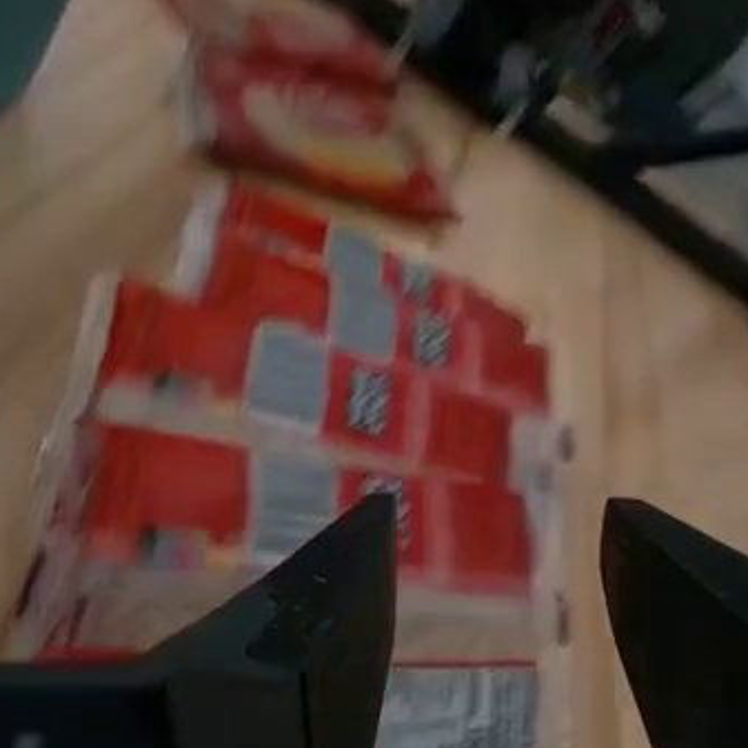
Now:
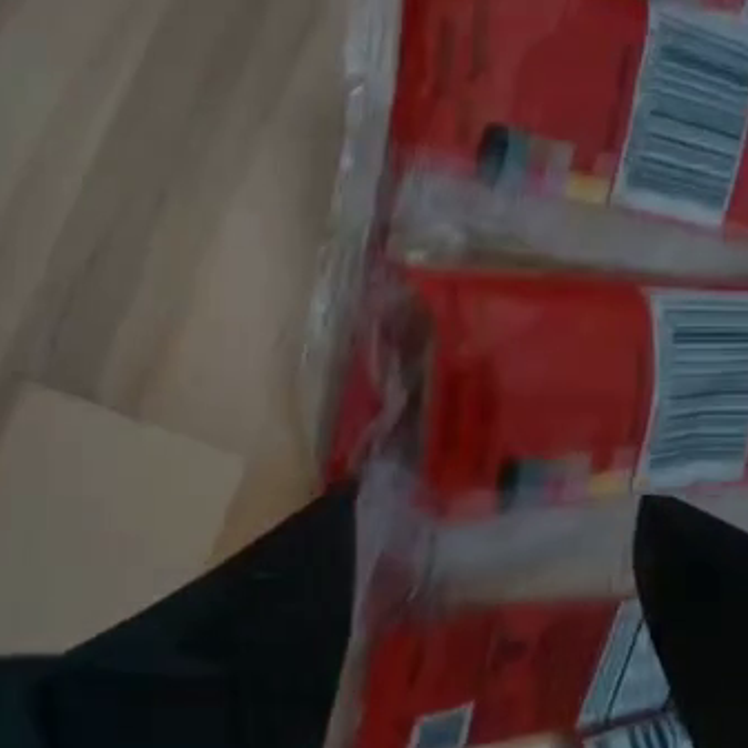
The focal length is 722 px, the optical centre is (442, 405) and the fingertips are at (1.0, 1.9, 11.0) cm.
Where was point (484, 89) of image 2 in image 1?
[159, 347]
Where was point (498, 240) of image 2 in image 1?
[165, 425]
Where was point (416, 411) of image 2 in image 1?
[87, 500]
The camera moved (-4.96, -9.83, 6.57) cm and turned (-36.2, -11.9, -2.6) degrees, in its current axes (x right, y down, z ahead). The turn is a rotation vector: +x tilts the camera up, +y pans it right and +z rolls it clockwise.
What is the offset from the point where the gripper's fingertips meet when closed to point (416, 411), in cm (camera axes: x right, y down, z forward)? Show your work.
Same point in image 1: (87, 500)
Lens distortion: small
Without the rotation = (87, 500) rotated by (36.2, 11.9, 2.6) degrees = (236, 5)
Shift in y = 5 − 411 = -406 px
Pixels from centre = 5 − 405 = -400 px
Depth = (focal length × move down − pixels from centre × move ahead) / shift = (722 × (-9.83) − (-400) × 6.57) / (-406) = (-7097.26 − (-2628)) / (-406) = -4469.26 / (-406) = 11.0 cm
Right of the camera = (x − centre x) × depth / focal length = (416 − 442) × 11.0 / 722 = -0.4 cm
Down from the camera = (y − centre y) × depth / focal length = (411 − 405) × 11.0 / 722 = 0.1 cm
From the fingertips = (right, down, depth) − fingertips = (-0.4, 0.1, 11.0) − (1.0, 1.9, 11.0) = (-1.4, -1.8, 0.0) cm
If I closed now, would that point be between the fingertips? maybe
